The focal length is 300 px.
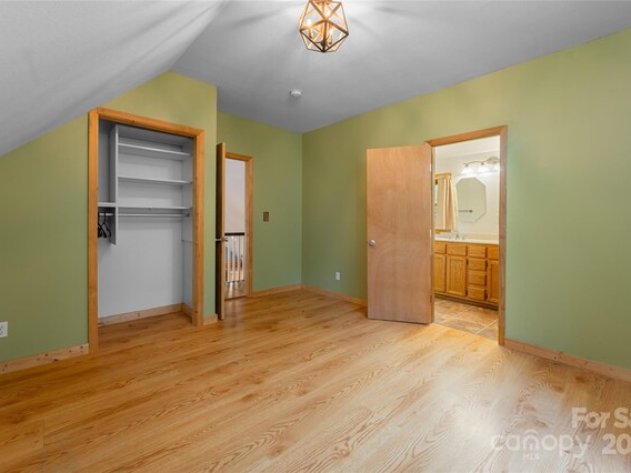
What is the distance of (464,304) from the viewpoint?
4125mm

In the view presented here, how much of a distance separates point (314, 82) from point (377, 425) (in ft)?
9.92

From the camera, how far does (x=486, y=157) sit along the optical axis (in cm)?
480

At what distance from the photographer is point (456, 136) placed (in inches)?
120

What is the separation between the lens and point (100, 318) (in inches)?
132

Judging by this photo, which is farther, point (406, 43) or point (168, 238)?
point (168, 238)

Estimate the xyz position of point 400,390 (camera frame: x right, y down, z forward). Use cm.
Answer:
(58, 104, 203)

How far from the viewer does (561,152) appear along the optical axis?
2.38 m

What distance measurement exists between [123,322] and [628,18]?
5.11 metres

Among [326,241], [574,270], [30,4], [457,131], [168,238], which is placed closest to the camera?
[30,4]

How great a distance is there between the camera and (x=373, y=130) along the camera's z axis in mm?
3874

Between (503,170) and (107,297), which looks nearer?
(503,170)

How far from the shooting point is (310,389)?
2.07 metres

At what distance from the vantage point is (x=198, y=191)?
3283 mm

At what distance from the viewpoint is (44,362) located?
2.50 metres

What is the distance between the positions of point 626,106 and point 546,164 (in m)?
0.59

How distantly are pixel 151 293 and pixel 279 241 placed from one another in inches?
72.7

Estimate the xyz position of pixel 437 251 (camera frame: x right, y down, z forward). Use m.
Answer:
(1.85, 0.22, 4.51)

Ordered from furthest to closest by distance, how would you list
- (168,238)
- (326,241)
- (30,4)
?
1. (326,241)
2. (168,238)
3. (30,4)

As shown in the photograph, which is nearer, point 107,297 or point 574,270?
point 574,270

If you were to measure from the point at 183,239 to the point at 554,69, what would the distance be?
4104mm

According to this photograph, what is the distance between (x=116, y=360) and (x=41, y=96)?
1960 mm

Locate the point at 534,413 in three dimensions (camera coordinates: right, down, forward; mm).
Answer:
(1314, 1058, 1750)
